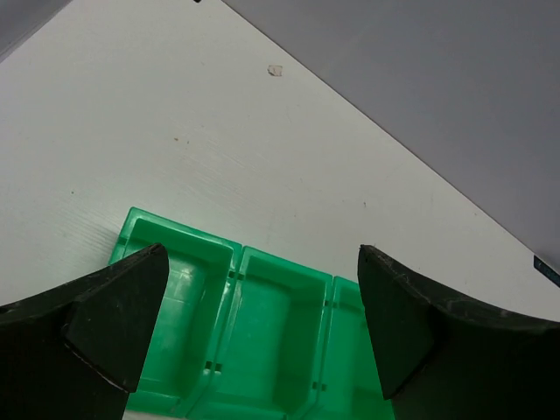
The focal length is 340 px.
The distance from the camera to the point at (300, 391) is 14.7in.
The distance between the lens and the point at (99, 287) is 3.7in.
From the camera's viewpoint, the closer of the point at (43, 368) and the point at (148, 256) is the point at (43, 368).
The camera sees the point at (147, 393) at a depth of 12.8in.
